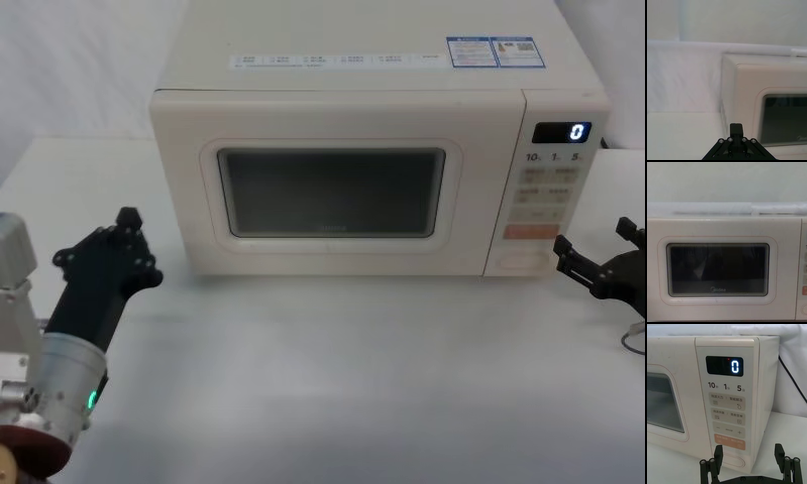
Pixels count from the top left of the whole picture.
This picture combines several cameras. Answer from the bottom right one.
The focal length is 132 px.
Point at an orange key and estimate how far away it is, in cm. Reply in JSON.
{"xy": [730, 441], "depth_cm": 23.2}
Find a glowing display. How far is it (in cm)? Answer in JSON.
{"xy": [724, 366], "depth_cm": 17.2}
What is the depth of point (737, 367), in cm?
16.7
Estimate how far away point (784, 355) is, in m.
0.390
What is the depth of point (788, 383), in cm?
43.3
